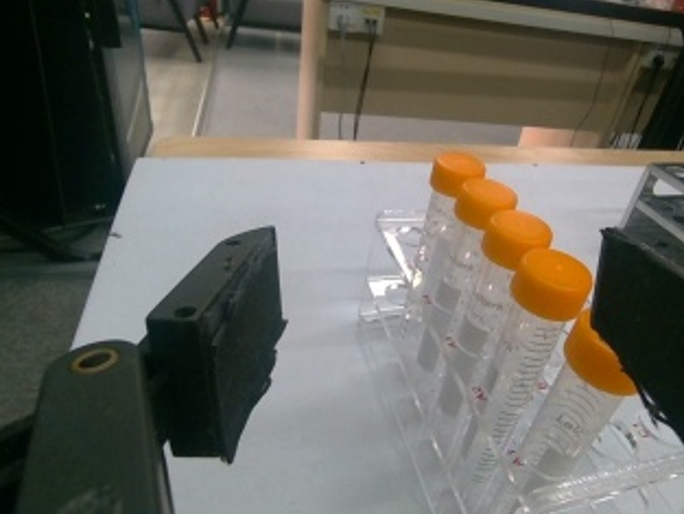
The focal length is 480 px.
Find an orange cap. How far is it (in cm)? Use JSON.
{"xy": [593, 359], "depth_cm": 9.8}
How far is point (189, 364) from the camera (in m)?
0.07
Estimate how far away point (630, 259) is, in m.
0.09
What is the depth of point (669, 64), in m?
1.71
